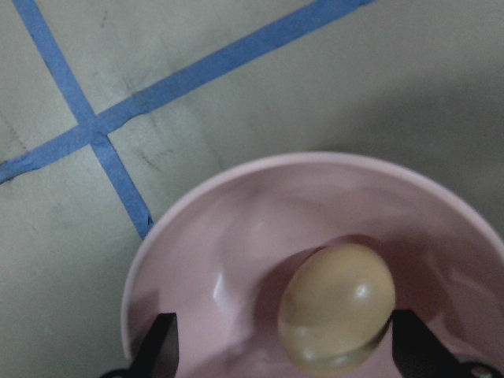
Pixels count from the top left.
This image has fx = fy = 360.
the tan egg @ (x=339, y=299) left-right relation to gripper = right
